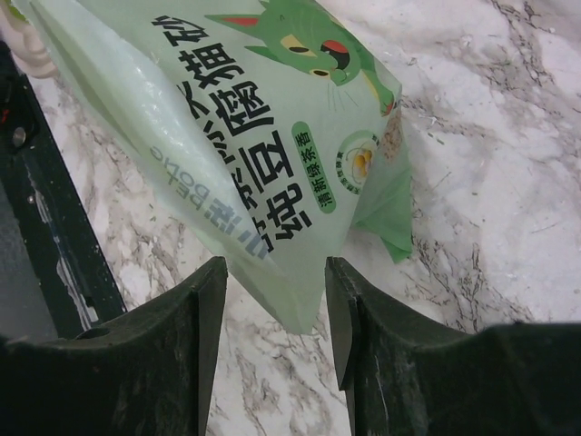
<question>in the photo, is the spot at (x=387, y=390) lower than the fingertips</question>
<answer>Yep.</answer>
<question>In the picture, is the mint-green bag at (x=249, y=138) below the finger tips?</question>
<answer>Nope.</answer>
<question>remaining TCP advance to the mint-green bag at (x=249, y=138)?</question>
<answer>Looking down the gripper's axis, the fingertips are behind the mint-green bag at (x=249, y=138) by 5.3 cm.</answer>
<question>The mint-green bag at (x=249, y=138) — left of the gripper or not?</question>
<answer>Yep.</answer>
